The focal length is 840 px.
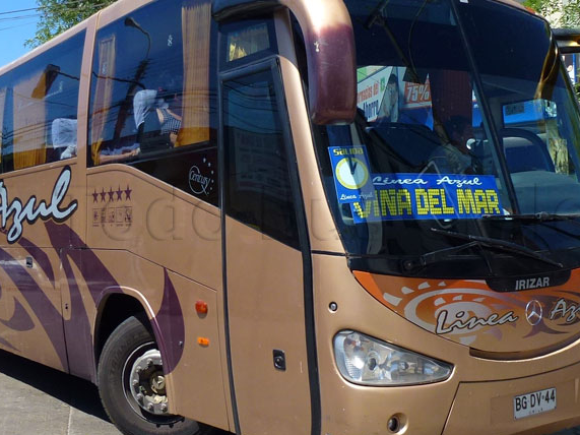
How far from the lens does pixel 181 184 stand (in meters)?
5.37

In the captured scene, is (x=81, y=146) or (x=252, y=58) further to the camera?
(x=81, y=146)

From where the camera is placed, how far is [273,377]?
4.56 meters

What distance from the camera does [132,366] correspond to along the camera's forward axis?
20.1ft

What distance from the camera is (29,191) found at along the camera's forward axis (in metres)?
7.74

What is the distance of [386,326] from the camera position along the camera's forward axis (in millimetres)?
4185

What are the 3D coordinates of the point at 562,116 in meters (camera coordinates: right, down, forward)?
(1.77, -0.66, 5.44)

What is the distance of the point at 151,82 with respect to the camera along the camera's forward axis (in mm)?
5888

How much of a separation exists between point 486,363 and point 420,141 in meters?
1.24

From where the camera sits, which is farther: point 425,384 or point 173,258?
point 173,258

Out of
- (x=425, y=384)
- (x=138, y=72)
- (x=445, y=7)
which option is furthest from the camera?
(x=138, y=72)

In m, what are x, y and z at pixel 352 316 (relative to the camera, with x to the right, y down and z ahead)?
(0.31, 0.49, 4.17)

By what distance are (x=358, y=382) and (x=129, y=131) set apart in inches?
111

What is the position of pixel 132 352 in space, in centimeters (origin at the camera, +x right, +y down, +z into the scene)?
(-114, 98, 608)

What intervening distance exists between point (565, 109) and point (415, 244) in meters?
1.86

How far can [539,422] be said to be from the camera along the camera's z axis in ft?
15.2

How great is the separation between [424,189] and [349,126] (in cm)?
52

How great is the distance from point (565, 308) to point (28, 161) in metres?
5.14

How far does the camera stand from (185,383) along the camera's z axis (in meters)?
5.32

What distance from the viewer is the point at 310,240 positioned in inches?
171

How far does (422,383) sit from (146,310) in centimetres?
220

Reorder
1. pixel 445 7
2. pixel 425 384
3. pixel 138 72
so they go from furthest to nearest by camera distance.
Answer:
pixel 138 72
pixel 445 7
pixel 425 384

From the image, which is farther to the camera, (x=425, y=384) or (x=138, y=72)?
(x=138, y=72)
